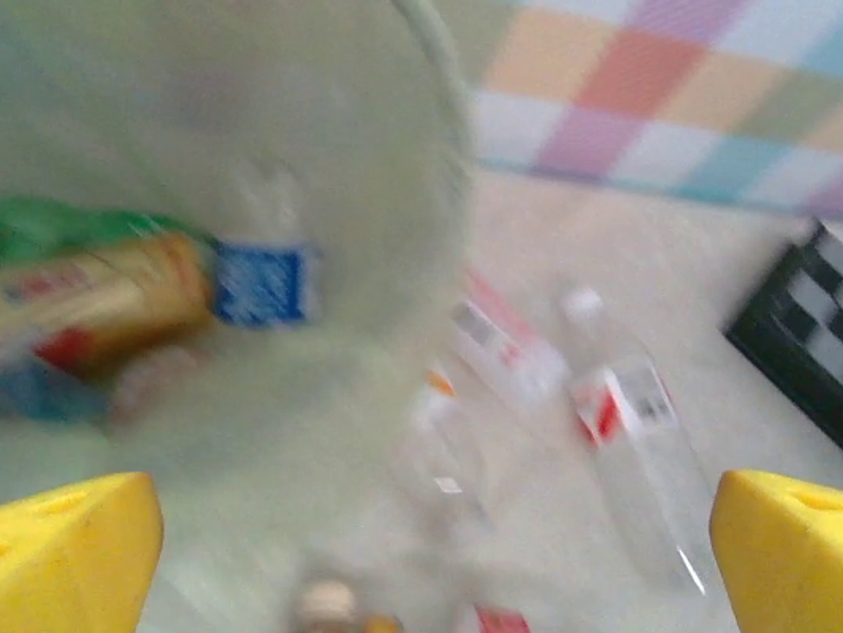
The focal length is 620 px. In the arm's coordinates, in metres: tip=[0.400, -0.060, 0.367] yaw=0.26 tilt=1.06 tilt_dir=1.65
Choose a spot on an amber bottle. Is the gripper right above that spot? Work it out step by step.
Amber bottle: pixel (108, 293)
Spot straight below the gripper: (260, 629)
Error right in the image ≈ -0.105 m
Error up in the image ≈ 0.141 m
Image right, in the arm's axes = (cos(yaw), sin(yaw)) = (cos(0.26), sin(0.26)) = (0.966, 0.257)
Image up, in the arm's axes = (-sin(yaw), cos(yaw)) = (-0.257, 0.966)
Move = error right · image right + error up · image up = -0.105 · (0.966, 0.257) + 0.141 · (-0.257, 0.966) = (-0.138, 0.109) m
Target = tip + move = (0.400, -0.060) + (-0.138, 0.109) = (0.262, 0.049) m
Length of the move = √((-0.138)² + 0.109²) = 0.176 m
Lined up (within 0.02 m)? 0.176 ≥ 0.02, so no
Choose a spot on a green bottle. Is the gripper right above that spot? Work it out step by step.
Green bottle: pixel (45, 225)
Spot straight below the gripper: (260, 629)
Error right in the image ≈ -0.154 m
Error up in the image ≈ 0.189 m
Image right, in the arm's axes = (cos(yaw), sin(yaw)) = (cos(0.26), sin(0.26)) = (0.966, 0.257)
Image up, in the arm's axes = (-sin(yaw), cos(yaw)) = (-0.257, 0.966)
Move = error right · image right + error up · image up = -0.154 · (0.966, 0.257) + 0.189 · (-0.257, 0.966) = (-0.197, 0.143) m
Target = tip + move = (0.400, -0.060) + (-0.197, 0.143) = (0.203, 0.083) m
Length of the move = √((-0.197)² + 0.143²) = 0.243 m
Lined up (within 0.02 m)? 0.243 ≥ 0.02, so no
